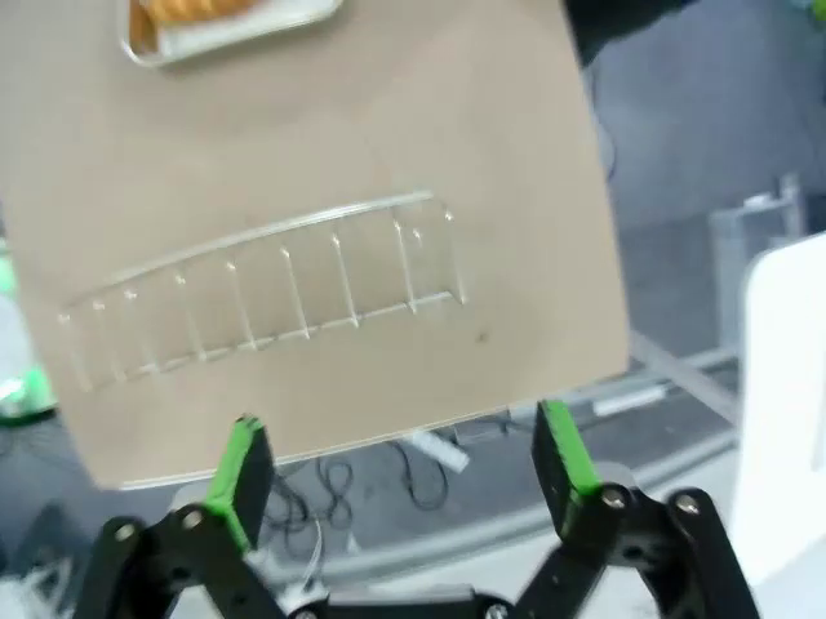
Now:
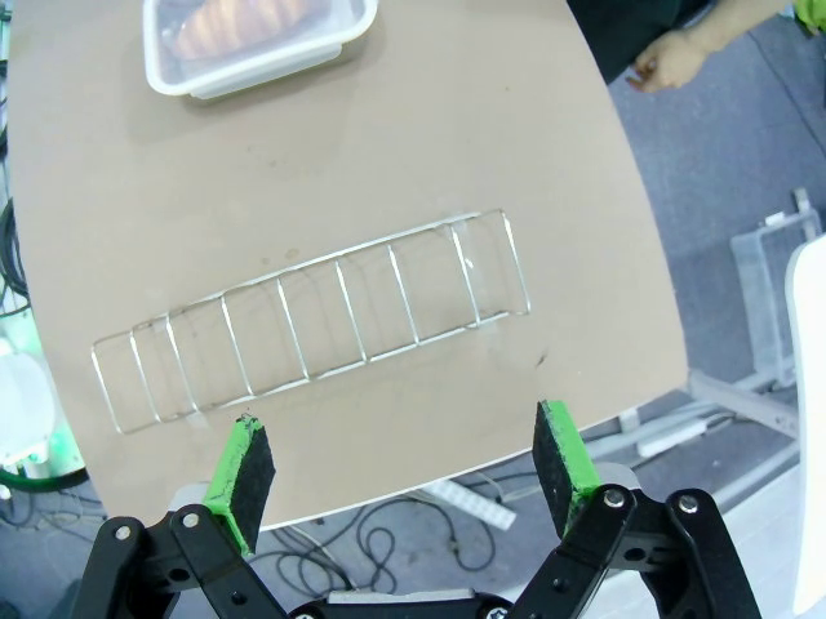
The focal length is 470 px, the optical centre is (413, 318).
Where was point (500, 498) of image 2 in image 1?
[454, 438]
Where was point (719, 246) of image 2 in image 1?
[695, 219]
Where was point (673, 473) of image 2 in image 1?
[626, 434]
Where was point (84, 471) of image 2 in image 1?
[57, 411]
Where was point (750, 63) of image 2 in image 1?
[753, 43]
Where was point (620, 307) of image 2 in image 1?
[562, 296]
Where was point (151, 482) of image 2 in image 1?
[116, 430]
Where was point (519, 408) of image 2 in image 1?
[454, 382]
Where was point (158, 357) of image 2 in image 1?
[122, 316]
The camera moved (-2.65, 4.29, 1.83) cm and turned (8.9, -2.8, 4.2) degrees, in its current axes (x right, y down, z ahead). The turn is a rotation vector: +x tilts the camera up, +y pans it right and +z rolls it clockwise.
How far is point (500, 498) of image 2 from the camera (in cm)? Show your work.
Same point in image 1: (454, 438)
Lens distortion: too large to triangulate
Depth by eye ~ 130.4 cm
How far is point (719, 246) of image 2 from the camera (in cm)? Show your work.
Same point in image 1: (695, 219)
Lens distortion: too large to triangulate
Depth by eye ~ 128.7 cm
